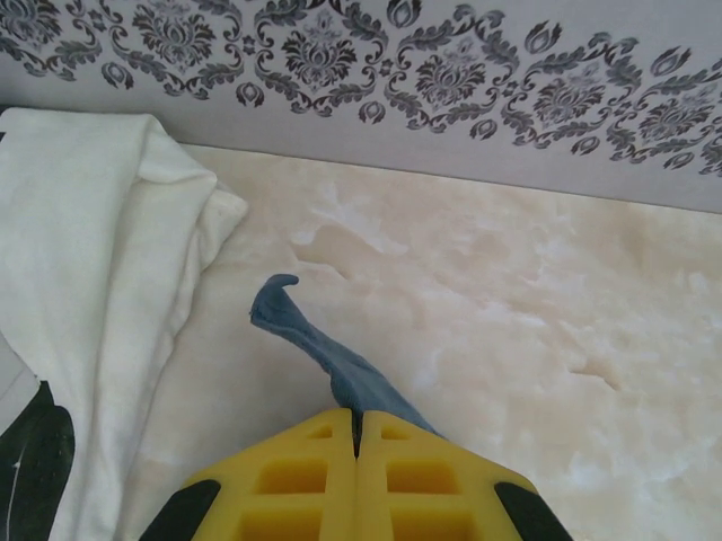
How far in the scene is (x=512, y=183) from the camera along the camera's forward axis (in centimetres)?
27.1

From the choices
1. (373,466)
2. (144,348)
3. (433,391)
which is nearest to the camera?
(373,466)

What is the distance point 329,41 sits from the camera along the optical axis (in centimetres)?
18.4

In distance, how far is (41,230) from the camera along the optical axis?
0.18 meters

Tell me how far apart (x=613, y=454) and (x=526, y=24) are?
20.5 centimetres

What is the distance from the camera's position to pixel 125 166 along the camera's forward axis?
0.648ft

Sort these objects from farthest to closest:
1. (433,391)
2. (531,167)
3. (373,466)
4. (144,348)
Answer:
(531,167) > (433,391) > (144,348) > (373,466)

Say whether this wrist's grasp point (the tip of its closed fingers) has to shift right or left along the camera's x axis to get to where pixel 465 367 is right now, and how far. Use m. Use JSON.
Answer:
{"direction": "right", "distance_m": 0.056}

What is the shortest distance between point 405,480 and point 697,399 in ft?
0.82

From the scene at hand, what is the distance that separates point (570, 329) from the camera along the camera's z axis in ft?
0.80

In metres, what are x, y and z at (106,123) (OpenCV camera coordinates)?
(-0.116, -0.071, 0.206)

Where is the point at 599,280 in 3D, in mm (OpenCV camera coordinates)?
(145, 3, 259)

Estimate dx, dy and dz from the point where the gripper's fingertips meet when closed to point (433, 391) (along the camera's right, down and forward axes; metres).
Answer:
(0.038, 0.023, 0.122)

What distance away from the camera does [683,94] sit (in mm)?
206

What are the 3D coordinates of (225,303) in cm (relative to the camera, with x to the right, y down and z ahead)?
(-6.2, 1.4, 21.4)

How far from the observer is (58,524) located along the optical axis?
0.15 m

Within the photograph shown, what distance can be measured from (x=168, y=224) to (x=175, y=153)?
38mm

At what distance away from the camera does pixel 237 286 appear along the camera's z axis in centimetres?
21.8

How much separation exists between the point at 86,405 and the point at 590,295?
256 millimetres

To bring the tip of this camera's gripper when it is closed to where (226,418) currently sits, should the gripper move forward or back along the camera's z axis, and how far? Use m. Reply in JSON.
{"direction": "forward", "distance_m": 0.101}

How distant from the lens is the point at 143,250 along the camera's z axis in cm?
19.1

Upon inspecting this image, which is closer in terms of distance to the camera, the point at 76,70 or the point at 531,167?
the point at 76,70

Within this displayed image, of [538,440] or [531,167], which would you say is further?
[531,167]

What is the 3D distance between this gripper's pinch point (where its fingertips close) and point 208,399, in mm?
123

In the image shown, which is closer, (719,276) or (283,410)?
(283,410)

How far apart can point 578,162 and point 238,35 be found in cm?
19.3

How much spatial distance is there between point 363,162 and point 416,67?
0.07m
